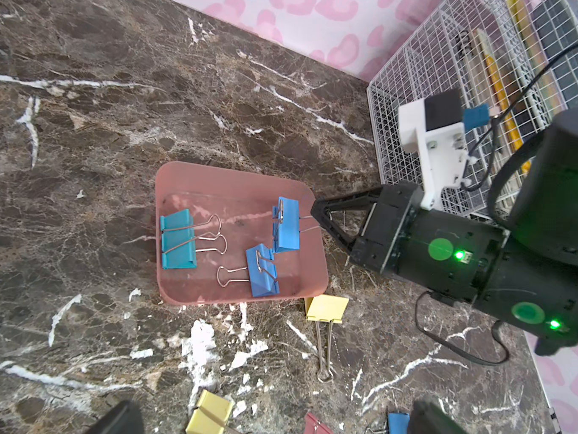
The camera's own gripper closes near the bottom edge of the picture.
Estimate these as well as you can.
In the left-right direction, how far is the blue clip from the fingers?
-> 1.2 cm right
How far does the TCP still need to travel forward to reach the level of the blue clip?
1. 31.5 cm
2. 21.8 cm
-> 2. 21.8 cm
